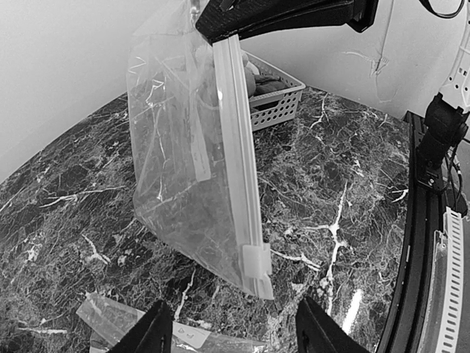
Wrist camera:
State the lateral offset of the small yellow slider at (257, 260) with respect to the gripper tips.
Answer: right: 9mm
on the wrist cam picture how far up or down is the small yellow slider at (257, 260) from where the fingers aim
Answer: up: 17mm
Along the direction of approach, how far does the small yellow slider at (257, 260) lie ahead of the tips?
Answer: about 13mm
